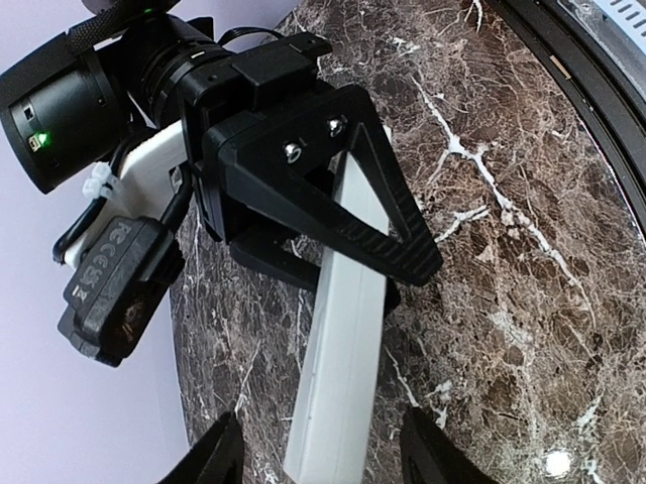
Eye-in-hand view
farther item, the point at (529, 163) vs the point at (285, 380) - The point at (285, 380)
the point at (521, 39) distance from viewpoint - 9.7 in
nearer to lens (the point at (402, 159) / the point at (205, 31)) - The point at (205, 31)
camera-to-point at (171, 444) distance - 21.5 in
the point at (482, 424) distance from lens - 9.1 in
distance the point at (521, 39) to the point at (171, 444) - 31.5 in
